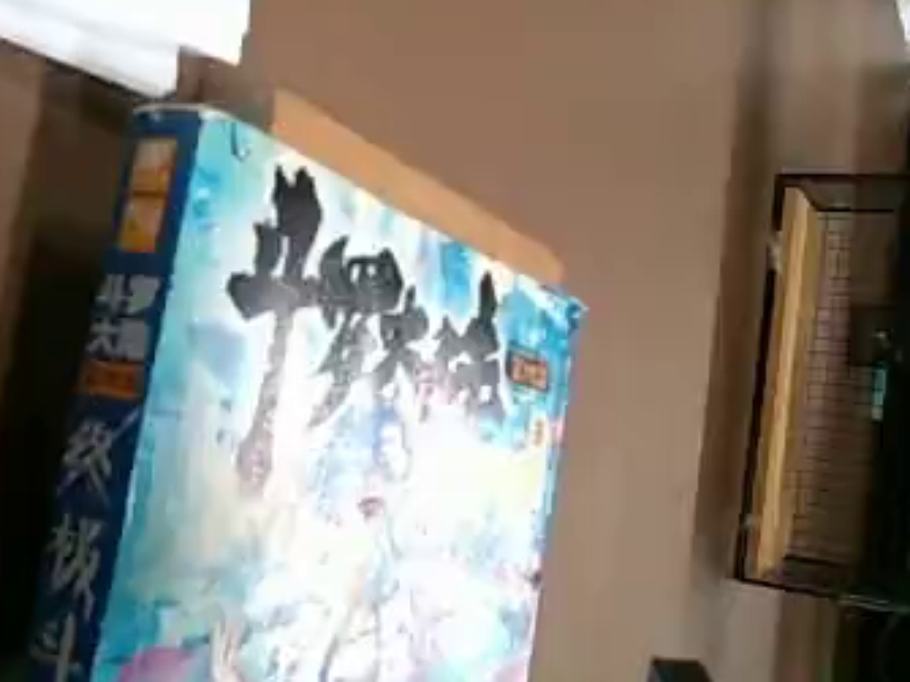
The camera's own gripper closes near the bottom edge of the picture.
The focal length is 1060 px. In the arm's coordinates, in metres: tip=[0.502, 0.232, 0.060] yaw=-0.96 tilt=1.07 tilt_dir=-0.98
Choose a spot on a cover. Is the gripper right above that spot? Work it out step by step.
Cover: pixel (343, 563)
Where the gripper would land: (218, 641)
Error right in the image ≈ 0.033 m
Error up in the image ≈ 0.002 m
Image right, in the arm's axes = (cos(yaw), sin(yaw)) = (cos(-0.96), sin(-0.96)) = (0.574, -0.819)
Image up, in the arm's axes = (-sin(yaw), cos(yaw)) = (0.819, 0.574)
Move = error right × image right + error up × image up = 0.033 × (0.574, -0.819) + 0.002 × (0.819, 0.574) = (0.021, -0.026) m
New position = tip + move = (0.502, 0.232) + (0.021, -0.026) = (0.523, 0.206) m
Distance to move = √(0.021² + (-0.026)²) = 0.033 m
Lined up (within 0.02 m)? 0.033 ≥ 0.02, so no
